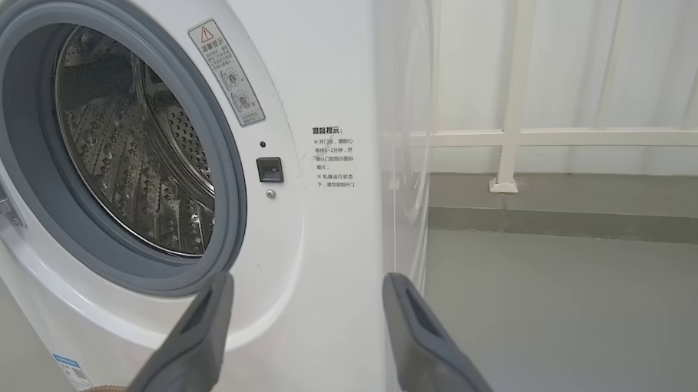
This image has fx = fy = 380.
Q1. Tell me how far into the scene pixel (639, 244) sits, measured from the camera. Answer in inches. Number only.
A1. 37.2

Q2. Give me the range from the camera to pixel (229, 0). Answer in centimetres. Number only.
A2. 23.9

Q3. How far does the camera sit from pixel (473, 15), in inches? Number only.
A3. 36.0

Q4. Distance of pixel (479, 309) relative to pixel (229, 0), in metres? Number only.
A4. 0.720

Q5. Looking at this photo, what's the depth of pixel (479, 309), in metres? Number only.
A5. 0.772

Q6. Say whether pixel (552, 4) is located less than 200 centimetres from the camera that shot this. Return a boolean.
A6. True

